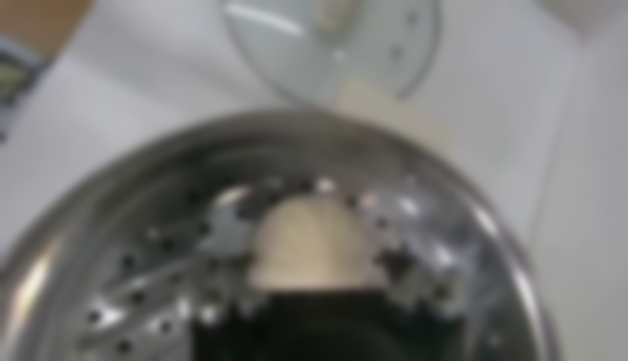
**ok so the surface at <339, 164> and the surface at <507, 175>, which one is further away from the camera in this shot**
surface at <507, 175>

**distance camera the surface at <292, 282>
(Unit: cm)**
23.2

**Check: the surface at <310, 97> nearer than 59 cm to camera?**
yes

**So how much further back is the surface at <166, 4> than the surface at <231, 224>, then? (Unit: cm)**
13.3

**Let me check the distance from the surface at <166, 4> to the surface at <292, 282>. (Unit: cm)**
33.8

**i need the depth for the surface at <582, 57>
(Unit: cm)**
53.8

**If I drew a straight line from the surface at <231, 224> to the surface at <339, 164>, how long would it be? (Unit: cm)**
8.9

